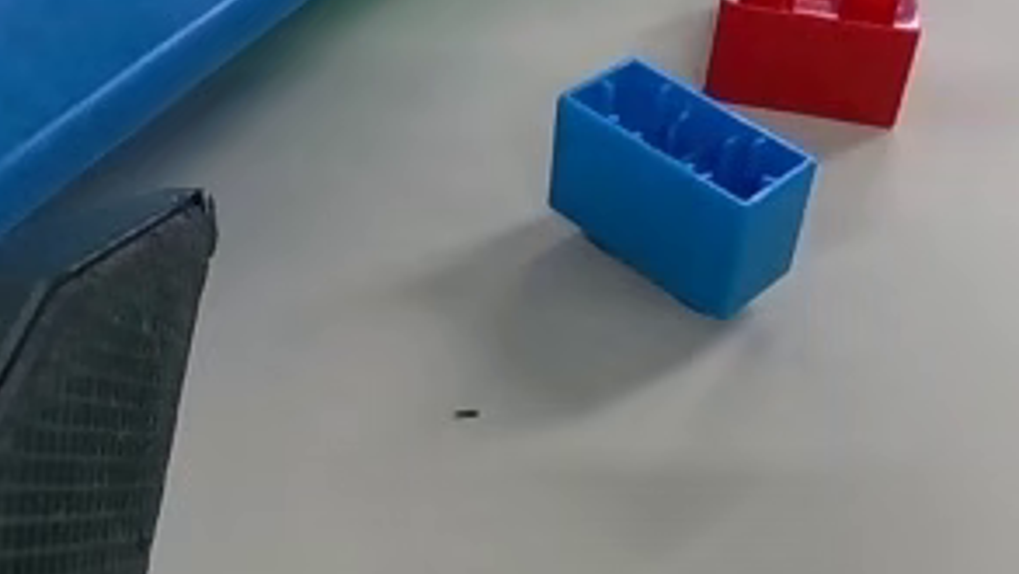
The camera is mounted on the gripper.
If air were blown at the small blue block located at (676, 186) from the photo's middle outward, which way would the small blue block located at (676, 186) be pushed, right or left?

right

Say the small blue block located at (676, 186) is blown leftward. Does it drift toward the middle or the edge of the image?

the middle

Which way should the red block located at (815, 33) slide to reach the nearer side edge of the photo, right or left?

right

